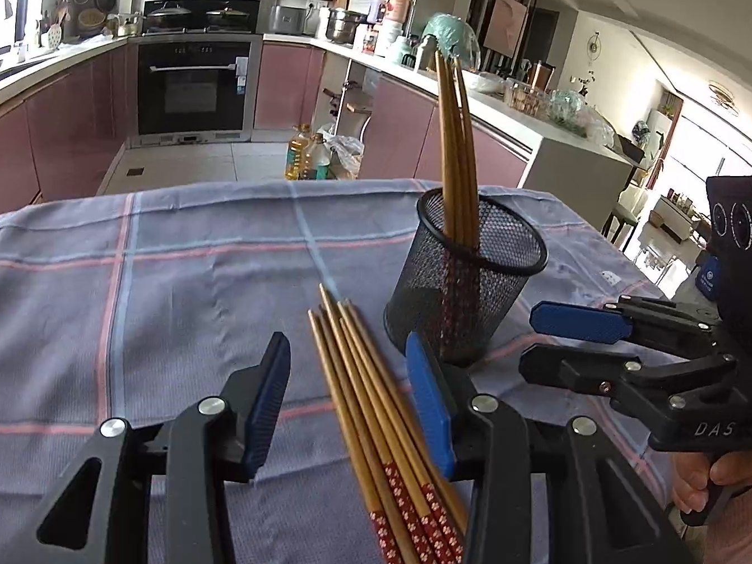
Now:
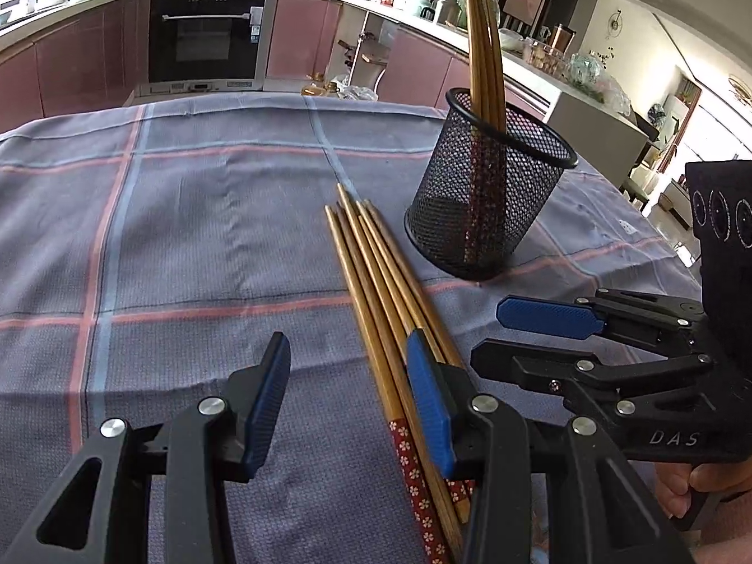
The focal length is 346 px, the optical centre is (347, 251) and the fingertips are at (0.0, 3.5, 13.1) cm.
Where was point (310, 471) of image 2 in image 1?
[304, 554]
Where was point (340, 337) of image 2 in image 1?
[325, 441]
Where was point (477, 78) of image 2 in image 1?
[449, 178]
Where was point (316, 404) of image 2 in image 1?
[307, 501]
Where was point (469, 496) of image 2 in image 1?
out of view
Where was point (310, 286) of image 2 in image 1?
[297, 395]
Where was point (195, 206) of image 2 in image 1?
[187, 315]
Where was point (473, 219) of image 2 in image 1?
[447, 319]
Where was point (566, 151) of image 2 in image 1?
[538, 248]
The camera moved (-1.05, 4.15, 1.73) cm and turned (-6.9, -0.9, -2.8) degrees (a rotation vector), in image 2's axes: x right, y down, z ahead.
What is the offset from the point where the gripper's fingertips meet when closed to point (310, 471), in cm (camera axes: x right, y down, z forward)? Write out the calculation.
Match in image 1: (304, 554)
Lens distortion: too large to triangulate
Depth by eye ≈ 11.6 cm
Right of the camera ≈ -1.5 cm
Down from the camera ≈ 8.7 cm
From the fingertips = (right, down, depth) - fingertips = (-1.5, 8.7, 11.6) - (0.0, 3.5, 13.1) = (-1.5, 5.2, -1.5) cm
Would closing now pinch that exact spot? no
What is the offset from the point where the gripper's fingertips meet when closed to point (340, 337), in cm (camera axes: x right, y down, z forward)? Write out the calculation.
Match in image 1: (325, 441)
Lens distortion: too large to triangulate
Depth by eye ≈ 16.6 cm
Right of the camera = (x - centre x) · depth / focal length = (340 - 347) · 16.6 / 346 = -0.3 cm
Down from the camera = (y - centre y) · depth / focal length = (337 - 251) · 16.6 / 346 = 4.1 cm
From the fingertips = (right, down, depth) - fingertips = (-0.3, 4.1, 16.6) - (0.0, 3.5, 13.1) = (-0.3, 0.6, 3.5) cm
Would closing now pinch that exact spot? no
